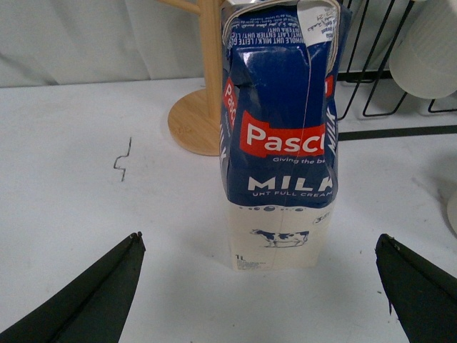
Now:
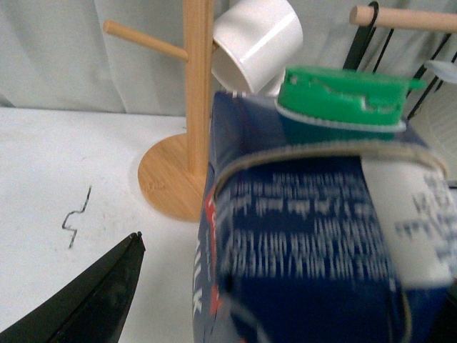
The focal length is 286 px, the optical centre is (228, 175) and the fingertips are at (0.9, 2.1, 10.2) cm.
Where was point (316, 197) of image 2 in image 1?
[270, 22]
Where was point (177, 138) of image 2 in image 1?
[197, 94]
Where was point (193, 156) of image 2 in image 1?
[212, 100]
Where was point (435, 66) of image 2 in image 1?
out of view
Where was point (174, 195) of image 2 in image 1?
[200, 135]
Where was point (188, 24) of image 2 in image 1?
out of view
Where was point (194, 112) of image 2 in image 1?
[209, 60]
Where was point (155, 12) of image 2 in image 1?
out of view
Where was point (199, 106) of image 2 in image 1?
[213, 55]
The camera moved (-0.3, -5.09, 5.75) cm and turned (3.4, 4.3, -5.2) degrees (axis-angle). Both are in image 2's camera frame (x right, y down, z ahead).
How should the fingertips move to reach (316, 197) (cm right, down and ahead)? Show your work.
Match in image 1: (270, 22)
Lens distortion: small
Corrected for the turn = (270, 22) rotated by (-3.4, -4.3, 5.2) degrees = (260, 48)
Disparity in y = 48 - 197 = -149 px
Pixels from centre = 48 - 175 = -127 px
Depth = (focal length * move down - pixels from centre * move ahead) / disparity = (286 * (-5.09) - (-127) * 5.75) / (-149) = (-1455.74 - (-730.25)) / (-149) = -725.49 / (-149) = 4.9 cm
Right of the camera = (x - centre x) * depth / focal length = (316 - 228) * 4.9 / 286 = 1.5 cm
Down from the camera = (y - centre y) * depth / focal length = (197 - 175) * 4.9 / 286 = 0.4 cm
Offset = (right, down, depth) - fingertips = (1.5, 0.4, 4.9) - (0.9, 2.1, 10.2) = (0.6, -1.7, -5.3) cm
Between the fingers? no
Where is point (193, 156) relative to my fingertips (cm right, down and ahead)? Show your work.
Match in image 1: (212, 100)
Lens distortion: small
Corrected for the turn = (212, 100) rotated by (-3.4, -4.3, 5.2) degrees = (197, 115)
Disparity in y = 115 - 156 = -41 px
Pixels from centre = 115 - 175 = -60 px
Depth = (focal length * move down - pixels from centre * move ahead) / disparity = (286 * (-5.09) - (-60) * 5.75) / (-41) = (-1455.74 - (-345)) / (-41) = -1110.74 / (-41) = 27.1 cm
Right of the camera = (x - centre x) * depth / focal length = (193 - 228) * 27.1 / 286 = -3.3 cm
Down from the camera = (y - centre y) * depth / focal length = (156 - 175) * 27.1 / 286 = -1.8 cm
Offset = (right, down, depth) - fingertips = (-3.3, -1.8, 27.1) - (0.9, 2.1, 10.2) = (-4.2, -3.9, 16.9) cm
Between the fingers? no
